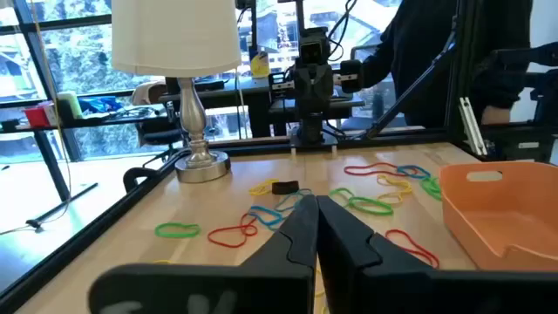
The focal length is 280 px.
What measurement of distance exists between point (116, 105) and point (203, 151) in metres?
2.179

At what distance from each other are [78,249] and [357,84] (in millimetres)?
560

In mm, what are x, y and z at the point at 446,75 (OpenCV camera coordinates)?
(448, -229, 759)

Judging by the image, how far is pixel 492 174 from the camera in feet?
1.311

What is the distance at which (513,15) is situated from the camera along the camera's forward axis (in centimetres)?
67.0

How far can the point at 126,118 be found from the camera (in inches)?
79.33

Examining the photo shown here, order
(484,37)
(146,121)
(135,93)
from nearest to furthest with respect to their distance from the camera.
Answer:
(484,37) < (146,121) < (135,93)

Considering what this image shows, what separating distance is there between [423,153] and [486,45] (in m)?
0.321

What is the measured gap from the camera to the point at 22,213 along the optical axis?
103.12 inches

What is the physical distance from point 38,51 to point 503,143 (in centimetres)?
405.1

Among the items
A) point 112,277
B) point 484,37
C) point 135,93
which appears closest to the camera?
point 112,277

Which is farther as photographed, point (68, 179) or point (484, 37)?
point (68, 179)

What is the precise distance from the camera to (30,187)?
10.510 ft

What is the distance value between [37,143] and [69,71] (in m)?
1.076

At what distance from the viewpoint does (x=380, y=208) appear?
0.455 meters

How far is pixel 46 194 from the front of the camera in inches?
117.25

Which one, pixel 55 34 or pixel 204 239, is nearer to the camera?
pixel 204 239

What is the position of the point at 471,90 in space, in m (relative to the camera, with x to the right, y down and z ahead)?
(0.480, -0.176, 0.708)

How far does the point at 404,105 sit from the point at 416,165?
0.612ft

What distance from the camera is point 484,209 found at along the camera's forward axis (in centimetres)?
40.4

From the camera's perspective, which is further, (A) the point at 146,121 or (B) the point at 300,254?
(A) the point at 146,121

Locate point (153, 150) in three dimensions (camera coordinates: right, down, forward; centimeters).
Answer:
(-166.8, -12.2, 365.0)

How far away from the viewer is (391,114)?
2.391ft
